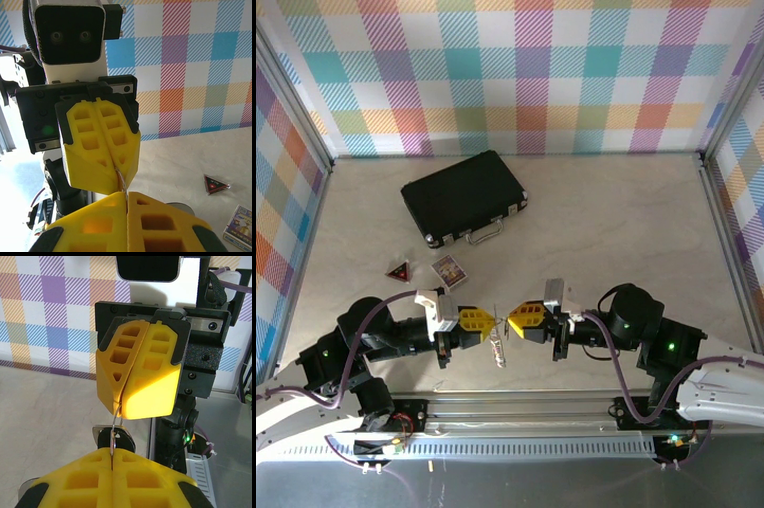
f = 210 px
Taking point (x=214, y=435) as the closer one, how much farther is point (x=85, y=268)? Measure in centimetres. Roughly 9.3 cm.
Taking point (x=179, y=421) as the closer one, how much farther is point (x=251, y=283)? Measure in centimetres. Roughly 18.1 cm.
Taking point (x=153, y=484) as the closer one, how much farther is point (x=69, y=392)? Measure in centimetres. Roughly 60.9 cm.
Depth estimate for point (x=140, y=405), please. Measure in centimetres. It's about 10.6 cm away.
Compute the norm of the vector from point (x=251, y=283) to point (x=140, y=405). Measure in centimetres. ~68.3 cm
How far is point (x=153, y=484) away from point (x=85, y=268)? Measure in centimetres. roughly 73.1 cm
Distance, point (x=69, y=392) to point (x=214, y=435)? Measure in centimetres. Around 45.5 cm.
